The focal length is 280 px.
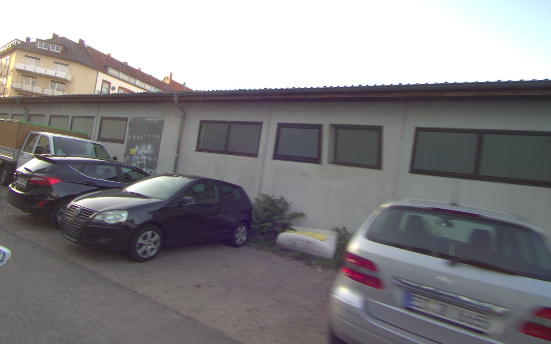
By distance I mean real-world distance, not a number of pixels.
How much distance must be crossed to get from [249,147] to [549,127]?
6737 mm

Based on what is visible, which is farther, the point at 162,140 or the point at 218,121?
the point at 162,140

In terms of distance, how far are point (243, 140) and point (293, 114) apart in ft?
5.88

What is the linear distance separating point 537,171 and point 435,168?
1.71 metres

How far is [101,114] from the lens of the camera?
12248 mm

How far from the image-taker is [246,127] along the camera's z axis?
28.3ft

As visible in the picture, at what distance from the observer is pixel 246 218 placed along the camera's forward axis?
672 centimetres

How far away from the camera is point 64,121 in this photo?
13687 millimetres

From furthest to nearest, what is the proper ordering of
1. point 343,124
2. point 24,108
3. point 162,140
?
point 24,108
point 162,140
point 343,124

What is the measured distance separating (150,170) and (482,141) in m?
10.0

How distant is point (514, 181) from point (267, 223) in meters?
5.40

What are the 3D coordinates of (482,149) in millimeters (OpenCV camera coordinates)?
(4217, -596, 5812)

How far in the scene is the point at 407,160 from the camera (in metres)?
6.42

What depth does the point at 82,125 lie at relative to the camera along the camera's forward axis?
1298cm

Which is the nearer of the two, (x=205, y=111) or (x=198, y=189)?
(x=198, y=189)

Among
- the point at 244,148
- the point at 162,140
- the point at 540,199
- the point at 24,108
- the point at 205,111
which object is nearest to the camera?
the point at 540,199

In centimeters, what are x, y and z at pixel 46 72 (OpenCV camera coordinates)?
(-3428, -1530, 4214)

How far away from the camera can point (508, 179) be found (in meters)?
5.59

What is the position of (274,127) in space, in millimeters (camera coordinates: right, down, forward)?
(-67, -1466, 8179)

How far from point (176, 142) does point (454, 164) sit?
8376 mm

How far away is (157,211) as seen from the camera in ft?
15.2

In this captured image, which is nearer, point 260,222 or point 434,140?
point 434,140

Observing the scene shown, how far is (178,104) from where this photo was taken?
9.60 metres
